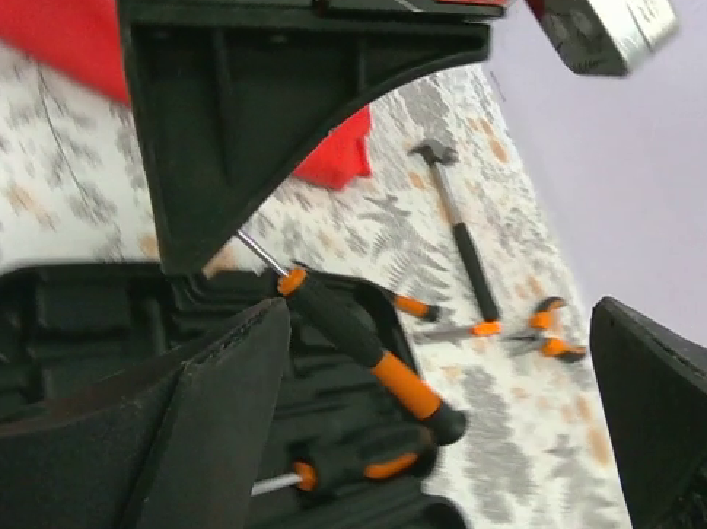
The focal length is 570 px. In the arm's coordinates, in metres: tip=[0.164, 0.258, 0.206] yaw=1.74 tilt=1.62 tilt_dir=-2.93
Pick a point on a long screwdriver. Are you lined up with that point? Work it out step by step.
Long screwdriver: at (299, 289)
Going straight down, the gripper lands at: (123, 506)
Error right in the picture ≈ -0.013 m, after correcting for the viewing angle (in raw pixels, the point is right of the landing spot)
Error up in the picture ≈ 0.032 m
Picture right, in the arm's axes = (cos(yaw), sin(yaw)) = (cos(1.74), sin(1.74)) = (-0.168, 0.986)
Picture up, in the arm's axes = (-sin(yaw), cos(yaw)) = (-0.986, -0.168)
Move = error right × picture right + error up × picture up = -0.013 × (-0.168, 0.986) + 0.032 × (-0.986, -0.168) = (-0.029, -0.018) m
Goal = tip + move = (0.164, 0.258) + (-0.029, -0.018) = (0.135, 0.240) m
Length of the move = √((-0.029)² + (-0.018)²) = 0.034 m
Lined up (within 0.02 m)? 0.034 ≥ 0.02, so no
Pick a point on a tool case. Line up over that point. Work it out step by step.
Tool case: at (53, 330)
Going straight down, the gripper lands at: (123, 506)
Error right in the picture ≈ -0.062 m
Error up in the picture ≈ 0.053 m
Picture right, in the arm's axes = (cos(yaw), sin(yaw)) = (cos(1.74), sin(1.74)) = (-0.168, 0.986)
Picture up, in the arm's axes = (-sin(yaw), cos(yaw)) = (-0.986, -0.168)
Move = error right × picture right + error up × picture up = -0.062 × (-0.168, 0.986) + 0.053 × (-0.986, -0.168) = (-0.042, -0.070) m
Goal = tip + move = (0.164, 0.258) + (-0.042, -0.070) = (0.122, 0.188) m
Length of the move = √((-0.042)² + (-0.070)²) = 0.082 m
Lined up already (within 0.02 m)? 0.082 ≥ 0.02, so no
